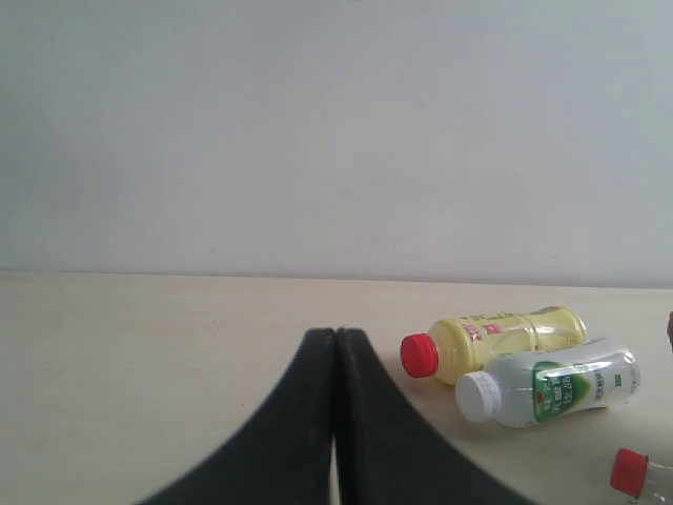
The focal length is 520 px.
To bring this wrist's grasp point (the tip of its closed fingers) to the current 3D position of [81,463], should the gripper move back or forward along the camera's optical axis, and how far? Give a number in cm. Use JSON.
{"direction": "forward", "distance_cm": 26.2}

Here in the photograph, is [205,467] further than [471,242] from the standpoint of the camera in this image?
No

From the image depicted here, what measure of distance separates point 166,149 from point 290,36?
0.670 feet

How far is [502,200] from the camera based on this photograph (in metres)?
0.735

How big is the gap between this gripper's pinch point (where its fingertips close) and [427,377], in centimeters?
43.4

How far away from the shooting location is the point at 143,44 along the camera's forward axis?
594 mm

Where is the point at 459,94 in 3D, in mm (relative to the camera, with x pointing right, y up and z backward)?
(161, 174, -670)

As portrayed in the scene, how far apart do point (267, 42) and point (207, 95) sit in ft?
0.311

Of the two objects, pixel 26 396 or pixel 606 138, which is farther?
pixel 606 138

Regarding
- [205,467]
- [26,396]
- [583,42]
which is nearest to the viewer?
[205,467]

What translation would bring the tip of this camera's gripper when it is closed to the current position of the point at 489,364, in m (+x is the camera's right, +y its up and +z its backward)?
(0.137, -0.089, -0.345)

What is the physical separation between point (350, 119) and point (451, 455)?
0.614 metres

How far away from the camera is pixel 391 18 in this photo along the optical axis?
2.043 feet

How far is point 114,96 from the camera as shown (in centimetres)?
60.9

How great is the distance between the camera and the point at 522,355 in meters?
0.468

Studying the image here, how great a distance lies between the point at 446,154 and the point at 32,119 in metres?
0.510

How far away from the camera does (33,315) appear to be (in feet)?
1.851

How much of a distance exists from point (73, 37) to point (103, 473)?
457 millimetres

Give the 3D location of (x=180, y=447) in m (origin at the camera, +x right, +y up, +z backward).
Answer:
(-0.120, -0.170, -0.406)

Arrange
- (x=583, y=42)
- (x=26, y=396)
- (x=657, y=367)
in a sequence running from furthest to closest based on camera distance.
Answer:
(x=583, y=42), (x=657, y=367), (x=26, y=396)

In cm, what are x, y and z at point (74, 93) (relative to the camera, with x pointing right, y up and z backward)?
(-30.0, 15.7, -60.3)

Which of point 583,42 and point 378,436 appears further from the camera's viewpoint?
point 583,42

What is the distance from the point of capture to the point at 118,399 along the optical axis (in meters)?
0.450

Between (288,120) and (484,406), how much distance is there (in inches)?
15.78

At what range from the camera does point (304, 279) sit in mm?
714

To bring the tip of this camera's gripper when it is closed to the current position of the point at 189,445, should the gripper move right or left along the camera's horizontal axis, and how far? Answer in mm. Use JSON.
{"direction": "left", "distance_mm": 115}

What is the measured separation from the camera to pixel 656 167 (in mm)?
752
